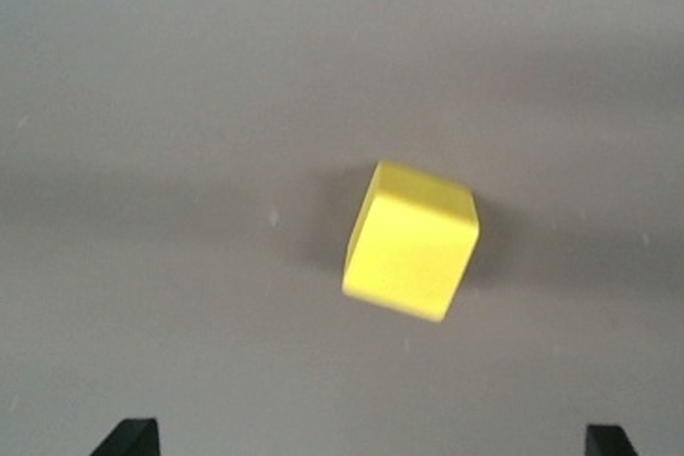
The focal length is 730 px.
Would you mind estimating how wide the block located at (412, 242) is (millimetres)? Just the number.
54
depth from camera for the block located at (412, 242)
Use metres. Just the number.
0.33
